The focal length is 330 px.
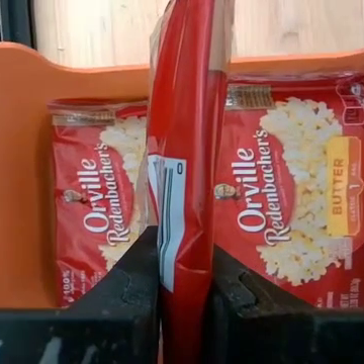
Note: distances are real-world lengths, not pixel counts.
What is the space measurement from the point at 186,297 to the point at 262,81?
0.557 feet

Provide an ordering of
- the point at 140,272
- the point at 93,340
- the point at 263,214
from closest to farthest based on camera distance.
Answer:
the point at 93,340 → the point at 140,272 → the point at 263,214

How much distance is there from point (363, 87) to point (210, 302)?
0.19m

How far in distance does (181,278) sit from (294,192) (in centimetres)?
15.9

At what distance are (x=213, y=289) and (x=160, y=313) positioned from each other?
13 millimetres

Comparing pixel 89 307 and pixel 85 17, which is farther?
pixel 85 17

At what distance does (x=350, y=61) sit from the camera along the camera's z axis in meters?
0.20

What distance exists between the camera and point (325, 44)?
0.26 metres

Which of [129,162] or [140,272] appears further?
[129,162]

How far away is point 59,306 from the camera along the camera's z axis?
0.22m

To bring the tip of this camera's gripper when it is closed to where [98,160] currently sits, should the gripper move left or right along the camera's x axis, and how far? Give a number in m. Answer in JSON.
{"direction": "left", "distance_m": 0.055}

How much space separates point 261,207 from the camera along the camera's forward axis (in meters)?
0.21

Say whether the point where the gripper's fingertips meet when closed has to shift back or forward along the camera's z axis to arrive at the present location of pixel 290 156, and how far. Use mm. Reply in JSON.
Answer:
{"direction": "forward", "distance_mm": 104}

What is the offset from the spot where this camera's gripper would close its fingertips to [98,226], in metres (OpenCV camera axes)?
(-0.056, 0.010, 0.112)

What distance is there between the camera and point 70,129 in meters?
0.22

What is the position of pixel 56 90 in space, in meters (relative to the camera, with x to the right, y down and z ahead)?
(-0.081, -0.059, 0.204)

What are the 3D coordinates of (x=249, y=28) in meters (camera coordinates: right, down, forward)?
(0.050, -0.117, 0.257)

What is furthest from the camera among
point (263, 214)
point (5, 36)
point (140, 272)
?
point (5, 36)

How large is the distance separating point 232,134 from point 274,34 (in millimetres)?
101

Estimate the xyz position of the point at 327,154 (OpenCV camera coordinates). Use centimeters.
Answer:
(8.8, -1.7, 21.2)

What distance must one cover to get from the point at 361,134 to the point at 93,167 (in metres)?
0.17

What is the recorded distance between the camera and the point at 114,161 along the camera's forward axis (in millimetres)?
220

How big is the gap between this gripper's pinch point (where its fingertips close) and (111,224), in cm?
12.2

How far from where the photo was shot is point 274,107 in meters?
0.21

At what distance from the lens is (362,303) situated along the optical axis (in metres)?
0.22

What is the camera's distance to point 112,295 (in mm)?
60

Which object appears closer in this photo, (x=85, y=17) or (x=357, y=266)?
(x=357, y=266)
